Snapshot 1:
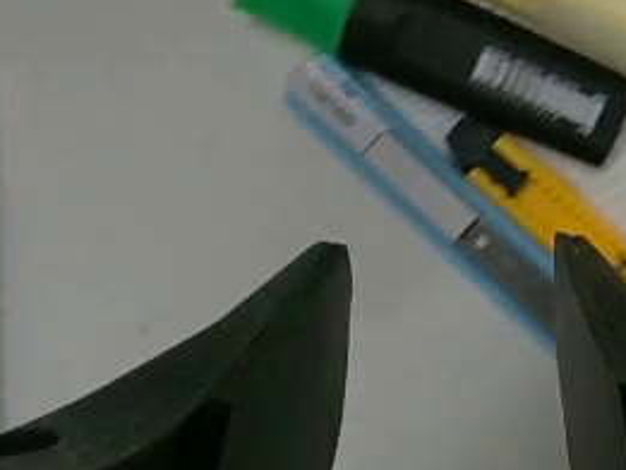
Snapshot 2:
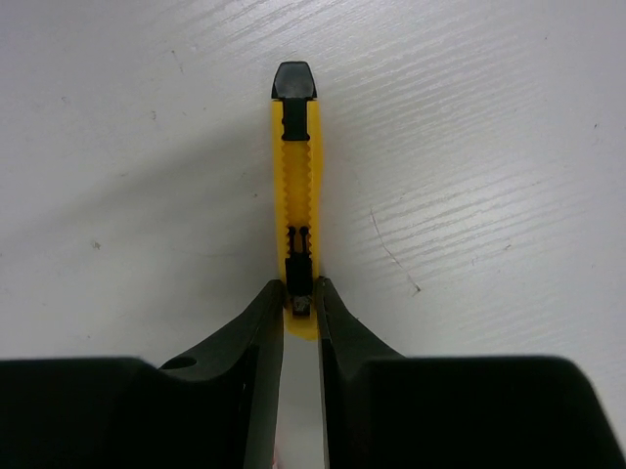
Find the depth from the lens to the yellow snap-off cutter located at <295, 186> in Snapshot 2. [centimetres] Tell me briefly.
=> About 12.9 centimeters.
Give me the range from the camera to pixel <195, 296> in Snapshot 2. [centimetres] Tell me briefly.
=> Somewhere near 15.3 centimeters.
